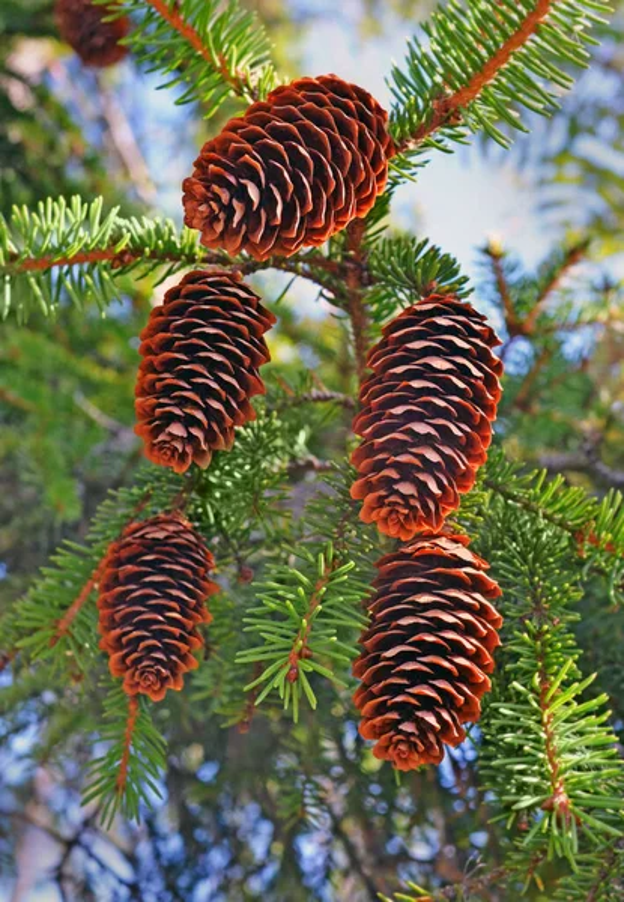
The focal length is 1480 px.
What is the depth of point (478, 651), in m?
0.29
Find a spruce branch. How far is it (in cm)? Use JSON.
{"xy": [125, 758], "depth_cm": 32.5}
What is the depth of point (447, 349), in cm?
30.2
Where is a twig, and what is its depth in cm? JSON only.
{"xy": [357, 296], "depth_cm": 34.7}
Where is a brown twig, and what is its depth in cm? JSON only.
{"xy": [552, 752], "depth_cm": 28.4}
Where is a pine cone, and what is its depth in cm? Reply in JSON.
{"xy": [424, 415], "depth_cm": 29.5}
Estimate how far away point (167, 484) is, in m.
0.34
